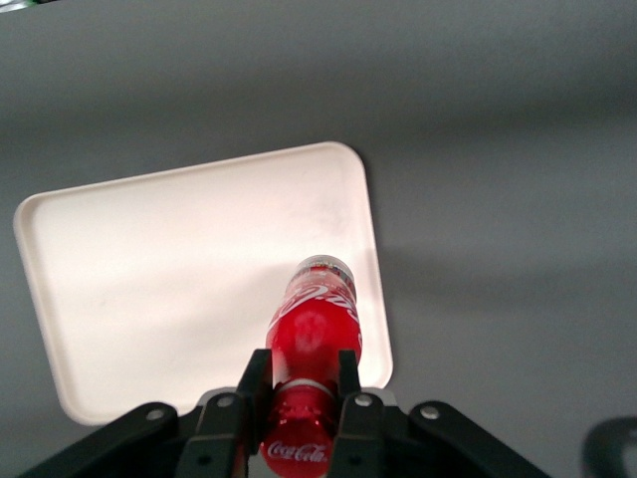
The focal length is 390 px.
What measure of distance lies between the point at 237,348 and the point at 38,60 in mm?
359

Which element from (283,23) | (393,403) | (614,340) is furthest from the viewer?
(614,340)

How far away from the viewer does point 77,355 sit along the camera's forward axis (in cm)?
43.2

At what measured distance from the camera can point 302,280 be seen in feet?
0.78

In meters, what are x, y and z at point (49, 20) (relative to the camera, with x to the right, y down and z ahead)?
(-0.272, -0.218, 0.378)

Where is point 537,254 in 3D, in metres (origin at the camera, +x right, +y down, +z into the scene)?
(0.217, 0.015, 0.384)

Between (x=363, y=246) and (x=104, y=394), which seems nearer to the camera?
(x=363, y=246)

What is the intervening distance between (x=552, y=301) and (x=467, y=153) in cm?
17.6

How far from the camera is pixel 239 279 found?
1.332ft

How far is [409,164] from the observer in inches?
14.92

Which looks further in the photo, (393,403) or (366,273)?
(366,273)

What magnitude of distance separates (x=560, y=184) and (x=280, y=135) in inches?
11.04

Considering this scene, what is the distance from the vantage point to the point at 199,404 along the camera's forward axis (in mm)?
109

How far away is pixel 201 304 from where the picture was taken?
1.355 feet

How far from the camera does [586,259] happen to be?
0.38 m

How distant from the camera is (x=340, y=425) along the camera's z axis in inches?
3.77

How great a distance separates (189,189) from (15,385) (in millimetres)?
317

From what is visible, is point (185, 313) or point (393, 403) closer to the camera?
point (393, 403)

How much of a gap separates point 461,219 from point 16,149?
468mm

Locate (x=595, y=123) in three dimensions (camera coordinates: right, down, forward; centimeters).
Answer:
(26.1, -11.1, 36.3)

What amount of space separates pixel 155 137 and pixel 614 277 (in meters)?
0.49

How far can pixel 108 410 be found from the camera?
0.44 m

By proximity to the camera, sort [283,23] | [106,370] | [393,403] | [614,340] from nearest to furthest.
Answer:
1. [393,403]
2. [283,23]
3. [614,340]
4. [106,370]
